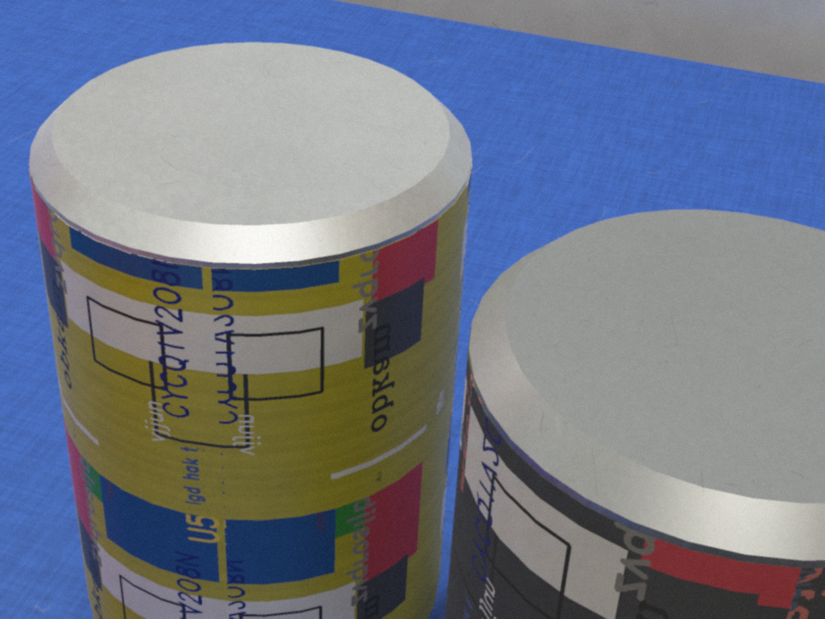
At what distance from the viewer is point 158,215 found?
7.73 inches

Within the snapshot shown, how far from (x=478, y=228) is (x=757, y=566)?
280 millimetres

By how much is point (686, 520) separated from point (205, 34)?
1.378 ft

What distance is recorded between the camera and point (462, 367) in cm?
35.0

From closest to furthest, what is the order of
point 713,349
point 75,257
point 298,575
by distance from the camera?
point 713,349 < point 75,257 < point 298,575

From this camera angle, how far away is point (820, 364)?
153 mm

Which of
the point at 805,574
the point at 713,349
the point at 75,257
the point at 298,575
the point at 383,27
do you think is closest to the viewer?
the point at 805,574

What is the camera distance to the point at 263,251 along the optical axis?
0.639ft

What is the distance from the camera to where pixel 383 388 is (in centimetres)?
21.8

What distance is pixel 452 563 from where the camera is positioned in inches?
6.96

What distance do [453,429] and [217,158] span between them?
13.6 centimetres

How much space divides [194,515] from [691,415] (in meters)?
0.11

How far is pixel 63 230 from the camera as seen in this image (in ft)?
0.67

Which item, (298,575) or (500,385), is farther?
(298,575)

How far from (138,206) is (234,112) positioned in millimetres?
34

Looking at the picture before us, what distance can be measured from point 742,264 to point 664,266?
0.034 ft

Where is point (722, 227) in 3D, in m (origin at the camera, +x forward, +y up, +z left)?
(0.177, 0.011, -0.042)

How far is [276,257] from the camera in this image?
0.20 meters

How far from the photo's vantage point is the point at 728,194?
0.43m

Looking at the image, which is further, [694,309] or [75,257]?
[75,257]

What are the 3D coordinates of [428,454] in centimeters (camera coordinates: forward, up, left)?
(24.0, -2.6, -0.3)

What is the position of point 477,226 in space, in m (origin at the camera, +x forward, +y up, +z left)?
(0.409, 0.026, -0.020)

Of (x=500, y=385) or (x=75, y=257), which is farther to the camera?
(x=75, y=257)
